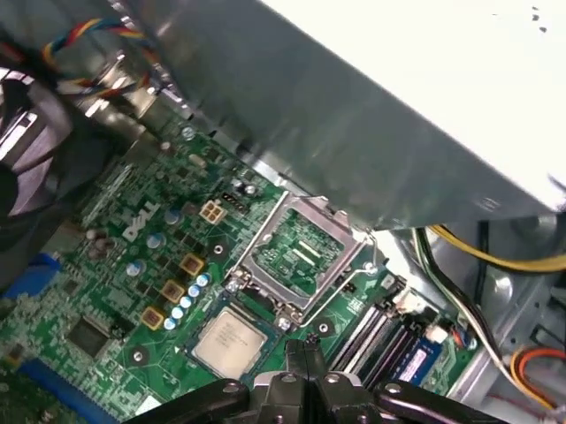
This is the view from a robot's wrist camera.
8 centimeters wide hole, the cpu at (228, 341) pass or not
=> yes
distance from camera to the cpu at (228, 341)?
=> The depth is 19.4 centimeters.
